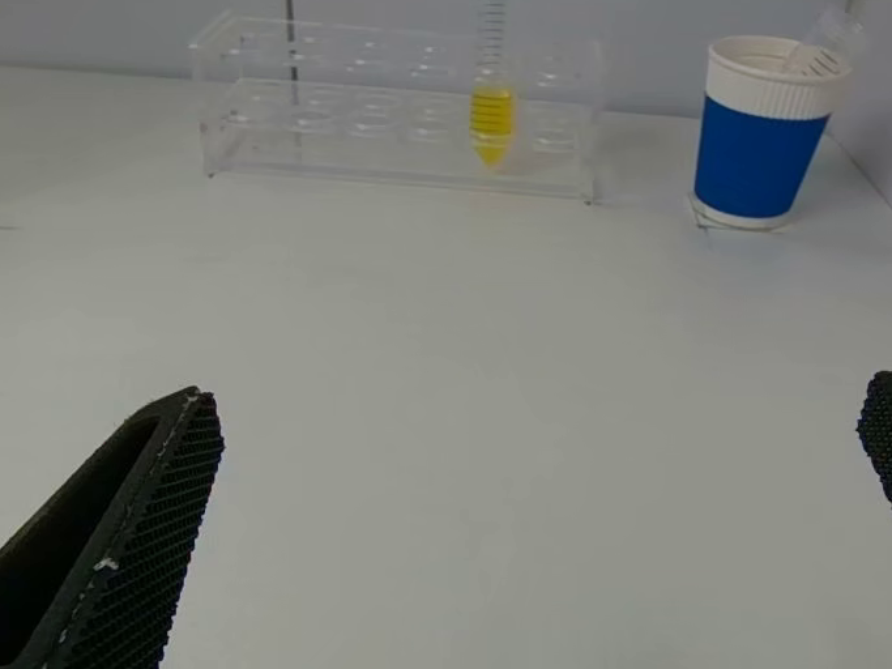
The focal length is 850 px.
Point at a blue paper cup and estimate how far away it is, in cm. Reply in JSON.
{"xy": [767, 109], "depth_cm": 45.0}
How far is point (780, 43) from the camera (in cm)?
49.2
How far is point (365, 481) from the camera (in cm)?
31.1
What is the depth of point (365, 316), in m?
0.40
